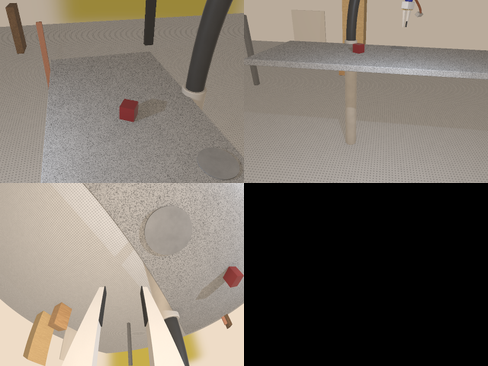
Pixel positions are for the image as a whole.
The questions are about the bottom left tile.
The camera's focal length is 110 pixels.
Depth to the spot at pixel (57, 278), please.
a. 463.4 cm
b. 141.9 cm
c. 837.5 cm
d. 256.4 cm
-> b
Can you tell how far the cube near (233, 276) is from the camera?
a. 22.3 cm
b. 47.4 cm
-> a
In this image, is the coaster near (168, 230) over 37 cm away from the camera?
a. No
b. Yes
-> a
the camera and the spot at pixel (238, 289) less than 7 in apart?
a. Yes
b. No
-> b
